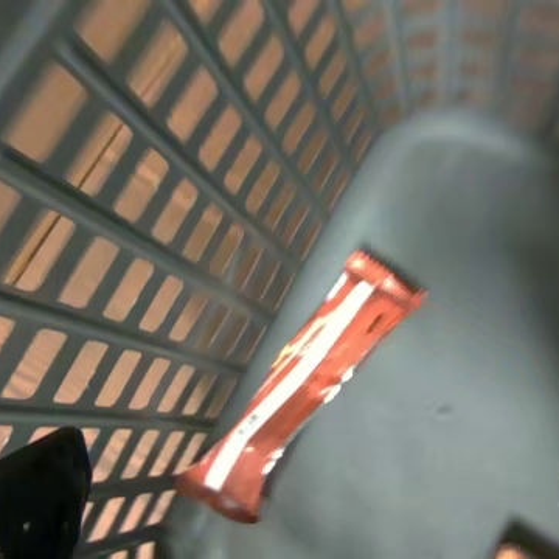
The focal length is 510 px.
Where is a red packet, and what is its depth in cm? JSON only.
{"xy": [371, 300], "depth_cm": 30.8}
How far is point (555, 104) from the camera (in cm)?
27.4
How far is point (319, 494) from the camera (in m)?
0.29
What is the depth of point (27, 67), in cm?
12.9
